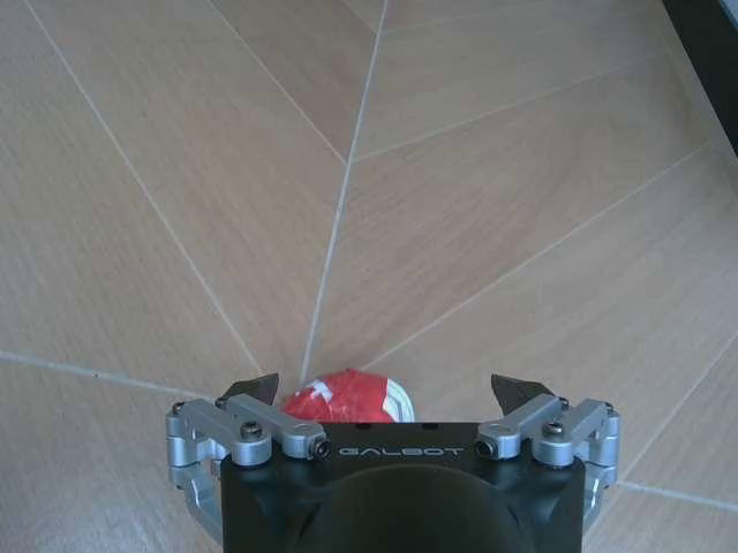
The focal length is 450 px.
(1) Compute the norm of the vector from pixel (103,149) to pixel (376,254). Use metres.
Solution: 0.20 metres.
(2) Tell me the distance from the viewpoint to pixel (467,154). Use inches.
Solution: 16 inches.
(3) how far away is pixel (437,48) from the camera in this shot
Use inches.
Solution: 19 inches.
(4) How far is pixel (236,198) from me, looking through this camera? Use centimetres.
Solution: 31 centimetres.
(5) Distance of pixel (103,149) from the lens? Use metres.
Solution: 0.30 metres.
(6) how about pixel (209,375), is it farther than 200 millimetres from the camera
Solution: Yes.
